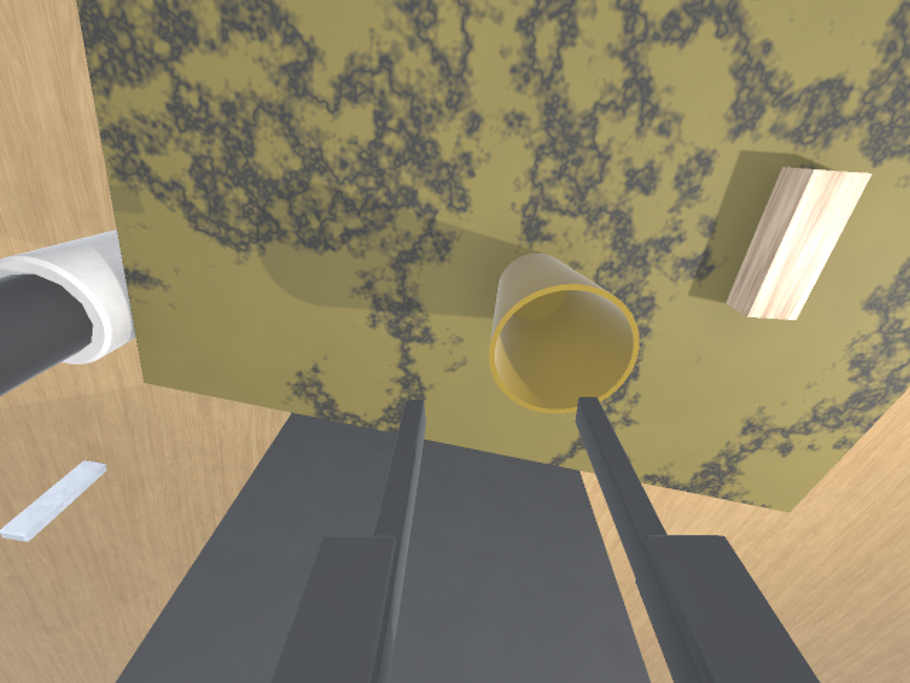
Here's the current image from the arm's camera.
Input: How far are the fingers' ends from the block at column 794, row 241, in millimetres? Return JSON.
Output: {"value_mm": 237}
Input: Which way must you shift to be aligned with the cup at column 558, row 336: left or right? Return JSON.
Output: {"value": "right"}
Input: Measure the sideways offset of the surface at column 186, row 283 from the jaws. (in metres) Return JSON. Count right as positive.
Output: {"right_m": -0.230}
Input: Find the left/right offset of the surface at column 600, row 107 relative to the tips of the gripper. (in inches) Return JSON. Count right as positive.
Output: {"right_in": 2.7}
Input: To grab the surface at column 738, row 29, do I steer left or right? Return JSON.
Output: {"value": "right"}
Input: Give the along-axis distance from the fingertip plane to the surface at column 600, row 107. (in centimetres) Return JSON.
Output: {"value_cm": 15.8}
